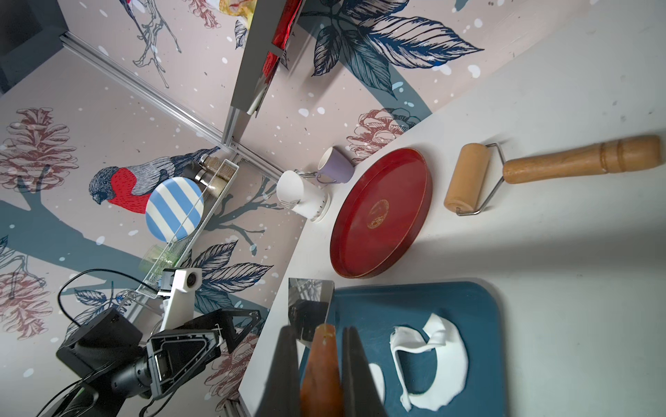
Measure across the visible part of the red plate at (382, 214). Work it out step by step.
Real size: about 29.3 cm
Edge pixels: (347, 277), (418, 152)
Size in the image = sqrt((418 - 347)^2 + (277 - 152)^2) = 144 px
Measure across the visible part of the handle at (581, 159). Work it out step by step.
Real size: about 2.5 cm
Edge pixels: (580, 148), (583, 175)
Size in the image = sqrt((583 - 580)^2 + (175 - 148)^2) = 27 px
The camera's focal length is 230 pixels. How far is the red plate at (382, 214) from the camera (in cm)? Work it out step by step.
Depth = focal length * real size / size in the image = 230 * 29.3 / 144 = 46.8 cm
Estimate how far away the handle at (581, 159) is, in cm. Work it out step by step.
Depth = focal length * real size / size in the image = 230 * 2.5 / 27 = 21.3 cm
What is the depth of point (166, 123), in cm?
84.9
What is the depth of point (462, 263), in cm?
31.2
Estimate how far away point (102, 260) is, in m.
0.696
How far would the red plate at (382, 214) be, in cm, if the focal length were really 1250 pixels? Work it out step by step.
Depth = focal length * real size / size in the image = 1250 * 29.3 / 144 = 254.3 cm
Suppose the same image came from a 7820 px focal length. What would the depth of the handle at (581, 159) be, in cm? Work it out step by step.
Depth = focal length * real size / size in the image = 7820 * 2.5 / 27 = 724.1 cm
